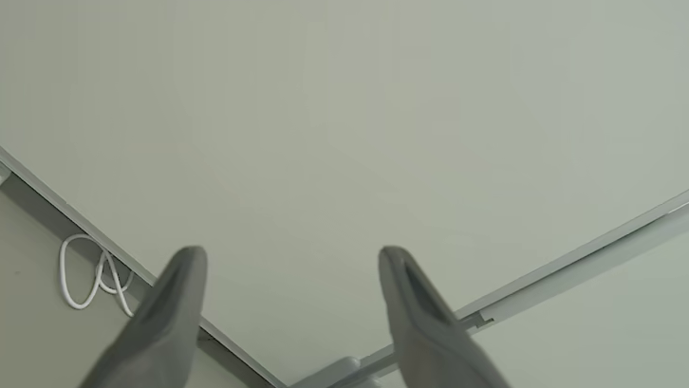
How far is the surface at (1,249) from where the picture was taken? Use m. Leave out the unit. 0.646
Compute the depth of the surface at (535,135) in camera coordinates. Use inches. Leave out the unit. 28.4
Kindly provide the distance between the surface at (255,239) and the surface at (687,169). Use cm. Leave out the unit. 70.3
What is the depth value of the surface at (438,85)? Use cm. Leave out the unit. 67.4
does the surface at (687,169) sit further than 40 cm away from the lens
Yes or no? yes
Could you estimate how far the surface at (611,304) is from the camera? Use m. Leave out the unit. 0.891
